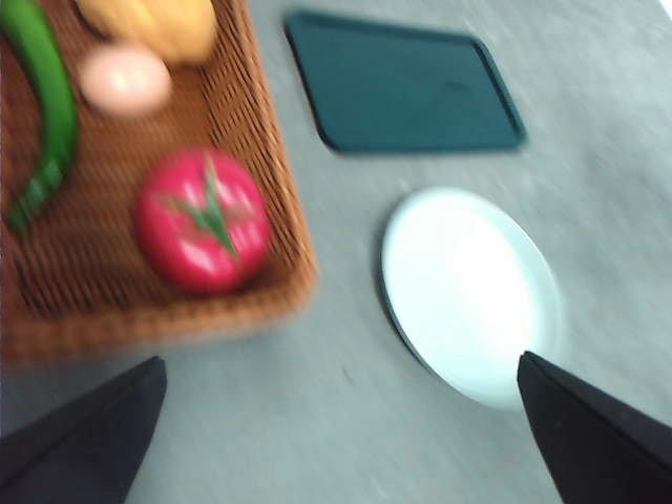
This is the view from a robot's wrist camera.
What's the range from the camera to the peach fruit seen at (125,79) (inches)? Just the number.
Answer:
12.7
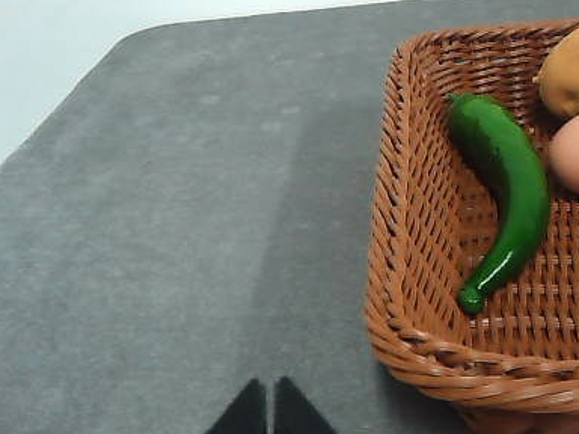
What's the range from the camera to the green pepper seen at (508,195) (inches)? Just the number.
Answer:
12.5
